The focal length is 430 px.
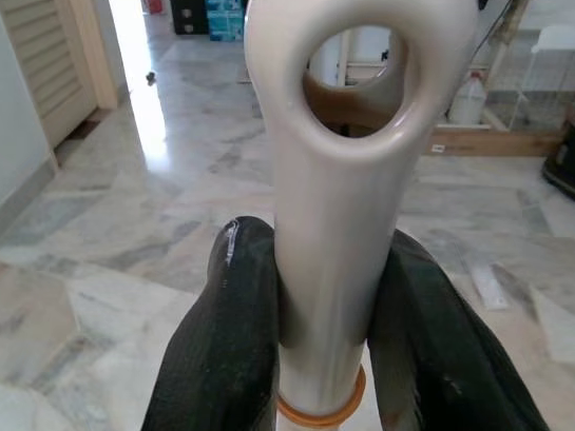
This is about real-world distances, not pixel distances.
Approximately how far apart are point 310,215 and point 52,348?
42.97 inches

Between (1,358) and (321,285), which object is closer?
(321,285)

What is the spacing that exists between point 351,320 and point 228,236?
3.1 centimetres

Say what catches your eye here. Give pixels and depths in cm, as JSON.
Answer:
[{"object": "broom handle", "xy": [339, 177], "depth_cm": 6.2}]

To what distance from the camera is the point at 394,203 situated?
6.9 centimetres

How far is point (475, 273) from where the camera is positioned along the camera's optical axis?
3.847ft

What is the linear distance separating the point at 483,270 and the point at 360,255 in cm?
124.3

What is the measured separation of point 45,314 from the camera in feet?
3.444

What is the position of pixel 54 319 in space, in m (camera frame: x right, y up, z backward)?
(-0.564, -0.253, -1.037)

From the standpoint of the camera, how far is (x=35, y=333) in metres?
1.004

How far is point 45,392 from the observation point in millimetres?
885

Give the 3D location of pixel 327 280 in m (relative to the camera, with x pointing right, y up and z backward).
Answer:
(0.007, -0.011, -0.074)

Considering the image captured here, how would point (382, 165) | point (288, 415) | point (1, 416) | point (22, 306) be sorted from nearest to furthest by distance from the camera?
point (382, 165) < point (288, 415) < point (1, 416) < point (22, 306)

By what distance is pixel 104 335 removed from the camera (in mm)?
998

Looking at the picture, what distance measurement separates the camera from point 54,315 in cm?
104.7

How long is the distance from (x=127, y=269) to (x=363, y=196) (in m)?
1.220

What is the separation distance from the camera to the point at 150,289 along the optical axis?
3.674 feet

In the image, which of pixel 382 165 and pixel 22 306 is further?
pixel 22 306
